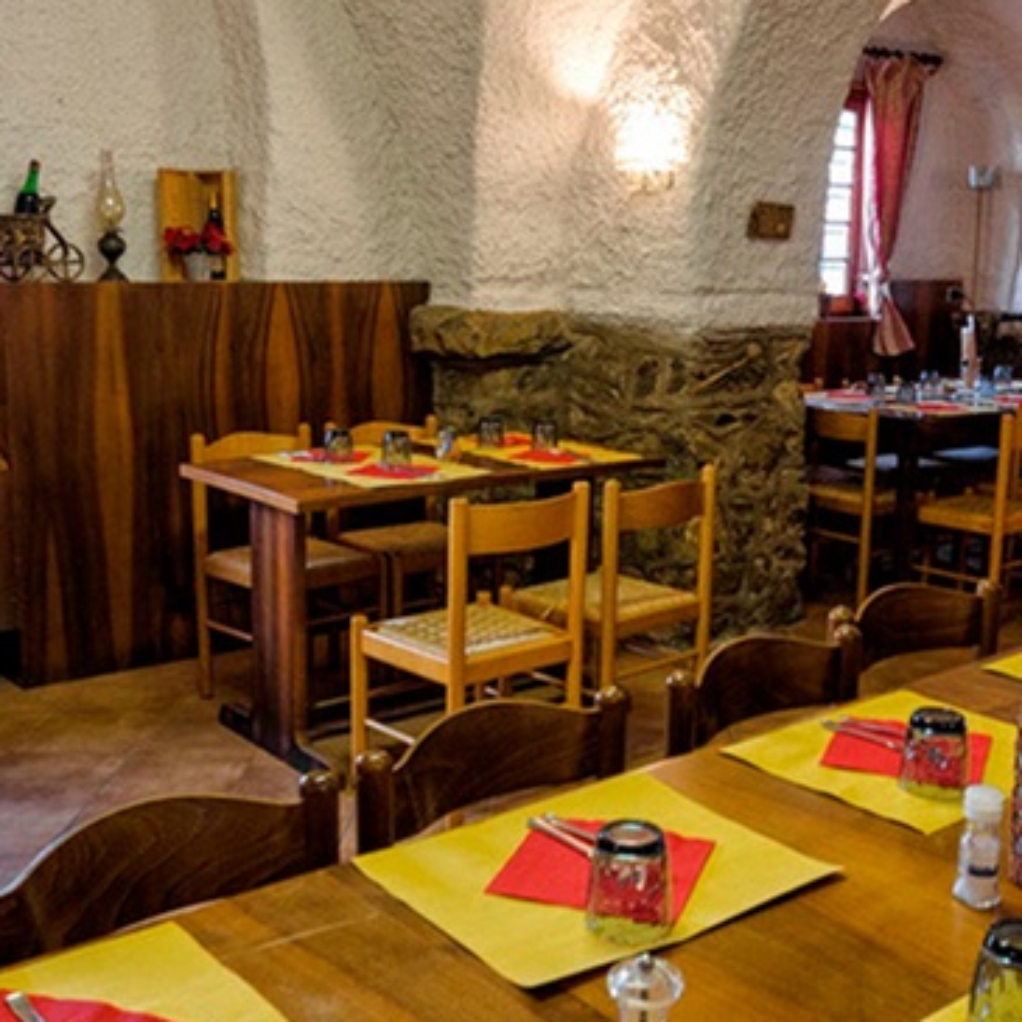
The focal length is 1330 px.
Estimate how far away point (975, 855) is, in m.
1.31
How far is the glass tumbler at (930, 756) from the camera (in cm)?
158.3
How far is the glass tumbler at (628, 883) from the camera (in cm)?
123.1
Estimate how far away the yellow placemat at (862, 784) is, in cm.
165.4
